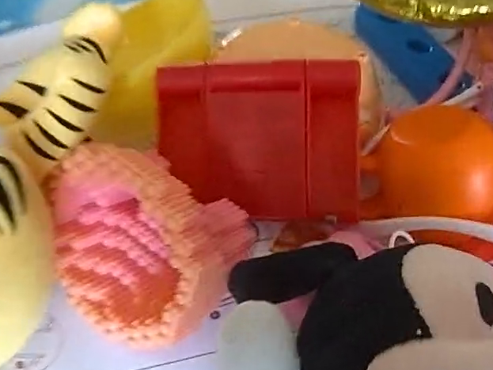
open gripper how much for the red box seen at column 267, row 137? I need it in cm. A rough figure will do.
10 centimeters
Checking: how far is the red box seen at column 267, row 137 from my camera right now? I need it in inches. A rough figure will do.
11 inches
